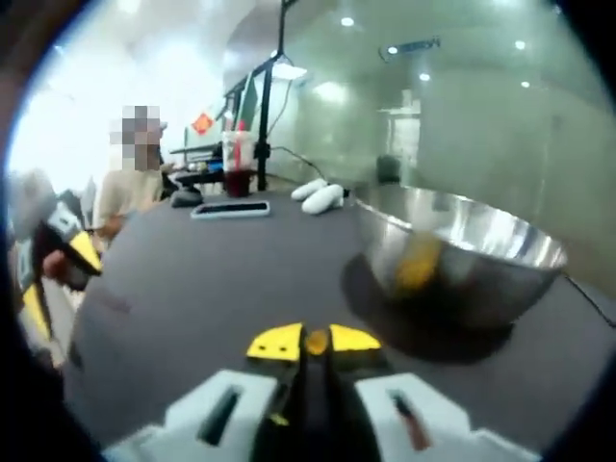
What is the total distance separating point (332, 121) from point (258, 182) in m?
0.430

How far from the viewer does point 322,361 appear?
0.375 ft

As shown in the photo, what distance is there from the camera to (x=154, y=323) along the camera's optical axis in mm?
114

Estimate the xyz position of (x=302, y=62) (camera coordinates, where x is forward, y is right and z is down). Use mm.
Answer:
(873, -76, -1003)

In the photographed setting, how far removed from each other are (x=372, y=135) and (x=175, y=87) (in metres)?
3.884

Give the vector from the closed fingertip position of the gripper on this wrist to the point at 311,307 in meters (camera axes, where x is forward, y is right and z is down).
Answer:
(0.035, -0.015, 0.007)

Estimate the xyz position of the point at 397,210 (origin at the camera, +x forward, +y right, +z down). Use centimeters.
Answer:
(20.8, 9.0, -2.5)

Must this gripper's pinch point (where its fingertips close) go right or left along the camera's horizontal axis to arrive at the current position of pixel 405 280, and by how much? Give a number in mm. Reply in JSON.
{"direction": "right", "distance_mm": 38}

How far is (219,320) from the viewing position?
0.137 meters

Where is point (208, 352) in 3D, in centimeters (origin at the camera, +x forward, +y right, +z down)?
(10.6, -7.3, 8.1)

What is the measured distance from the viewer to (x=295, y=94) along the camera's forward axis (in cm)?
100.0

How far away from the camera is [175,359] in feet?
0.303

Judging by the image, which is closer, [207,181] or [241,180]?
[241,180]

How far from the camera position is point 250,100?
25.34 inches

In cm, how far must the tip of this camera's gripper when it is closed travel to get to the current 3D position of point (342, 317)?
3.1

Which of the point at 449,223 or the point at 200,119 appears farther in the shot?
the point at 200,119

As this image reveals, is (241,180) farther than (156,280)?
Yes

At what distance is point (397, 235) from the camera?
0.092 meters

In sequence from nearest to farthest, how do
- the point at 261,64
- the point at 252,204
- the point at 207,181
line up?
1. the point at 252,204
2. the point at 261,64
3. the point at 207,181

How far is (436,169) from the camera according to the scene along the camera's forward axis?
0.493 m

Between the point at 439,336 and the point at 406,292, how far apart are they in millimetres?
72

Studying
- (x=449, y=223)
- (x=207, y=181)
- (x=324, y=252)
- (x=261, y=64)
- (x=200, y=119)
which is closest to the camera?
(x=449, y=223)

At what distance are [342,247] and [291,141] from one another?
3.452ft

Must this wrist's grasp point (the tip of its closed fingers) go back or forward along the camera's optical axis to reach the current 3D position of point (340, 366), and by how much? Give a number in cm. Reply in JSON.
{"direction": "back", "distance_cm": 6.1}

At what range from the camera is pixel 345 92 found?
0.703 metres

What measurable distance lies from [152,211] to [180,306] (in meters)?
0.419

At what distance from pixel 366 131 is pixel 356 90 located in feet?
0.612
